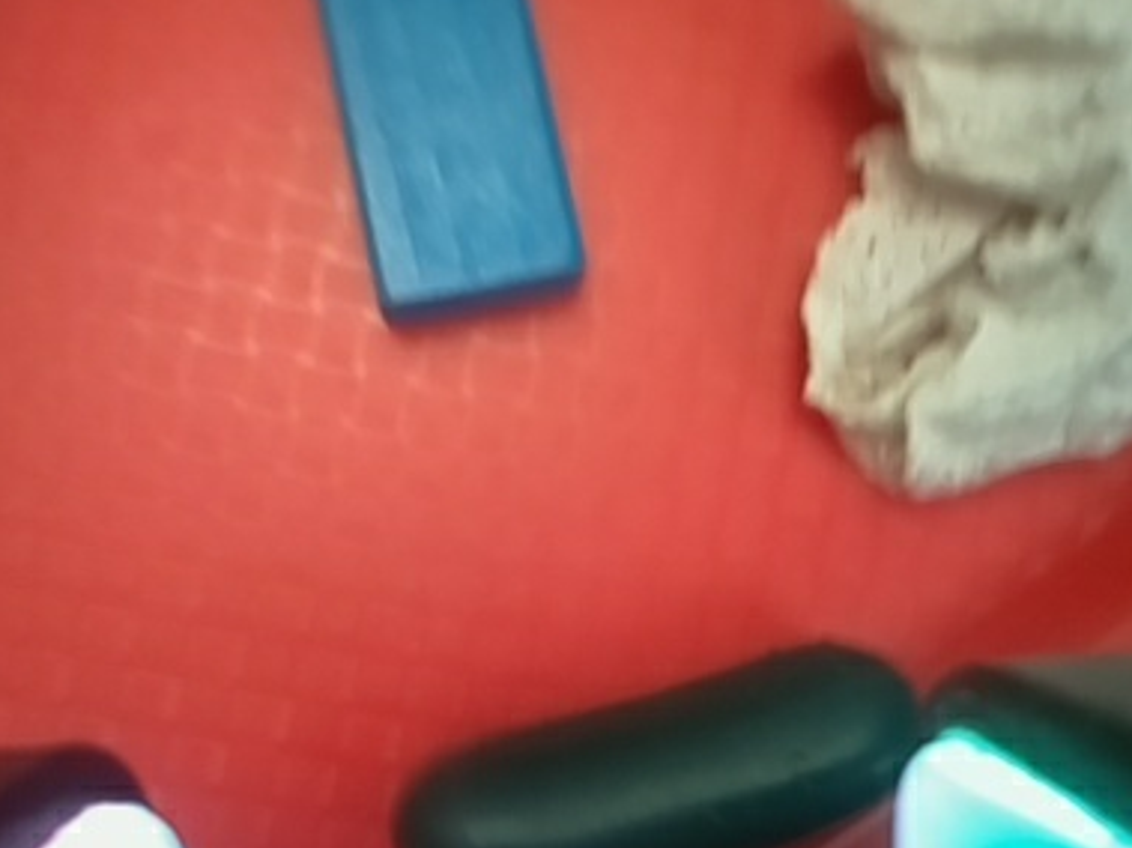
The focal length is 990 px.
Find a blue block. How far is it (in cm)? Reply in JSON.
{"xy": [464, 189], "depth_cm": 13.4}
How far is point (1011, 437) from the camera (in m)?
0.137
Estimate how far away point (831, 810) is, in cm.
13.0
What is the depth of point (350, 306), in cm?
14.8
